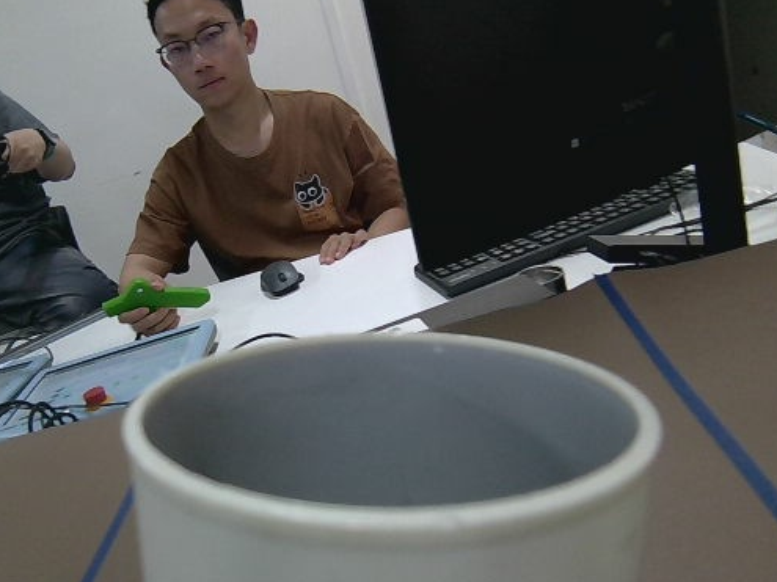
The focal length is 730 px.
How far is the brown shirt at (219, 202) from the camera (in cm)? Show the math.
Real size ~ 48.8 cm
Endpoints: (134, 239), (375, 136)
Size in pixels = sqrt((375 - 134)**2 + (239 - 136)**2) = 262 px
Distance = focal length * real size / size in pixels = 730 * 48.8 / 262 = 136.0 cm
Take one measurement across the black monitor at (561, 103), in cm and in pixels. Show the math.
Real size ~ 28.1 cm
Endpoints: (388, 115), (728, 93)
Size in pixels = sqrt((728 - 388)**2 + (115 - 93)**2) = 341 px
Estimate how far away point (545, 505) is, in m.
0.097
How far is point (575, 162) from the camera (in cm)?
75.2
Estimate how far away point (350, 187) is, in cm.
131.5
